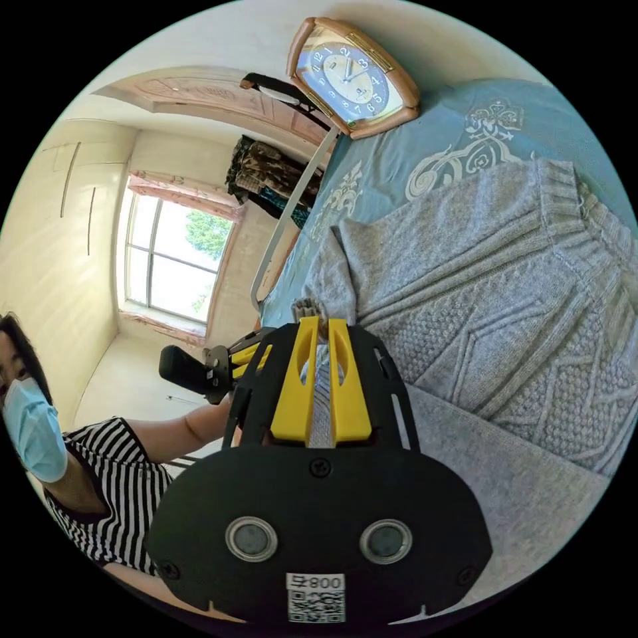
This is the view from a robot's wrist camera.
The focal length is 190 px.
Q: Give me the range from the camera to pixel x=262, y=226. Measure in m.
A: It's about 2.17 m away.
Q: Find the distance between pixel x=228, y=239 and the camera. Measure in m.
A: Pixel x=228, y=239 sits about 2.21 m away.
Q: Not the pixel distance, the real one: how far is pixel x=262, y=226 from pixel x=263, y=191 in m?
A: I get 0.73 m.
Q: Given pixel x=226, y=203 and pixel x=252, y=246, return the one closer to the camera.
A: Pixel x=226, y=203 is nearer.
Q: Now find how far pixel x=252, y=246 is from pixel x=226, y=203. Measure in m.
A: They're about 0.68 m apart.
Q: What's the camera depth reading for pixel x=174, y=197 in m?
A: Maybe 1.61 m.
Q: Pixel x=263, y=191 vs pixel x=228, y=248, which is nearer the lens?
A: Pixel x=263, y=191, by the look of it.
